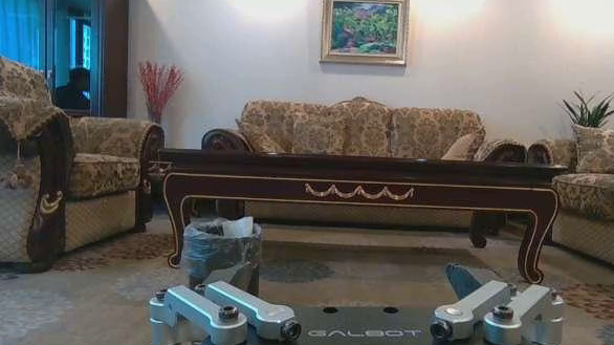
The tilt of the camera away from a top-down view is 87°.
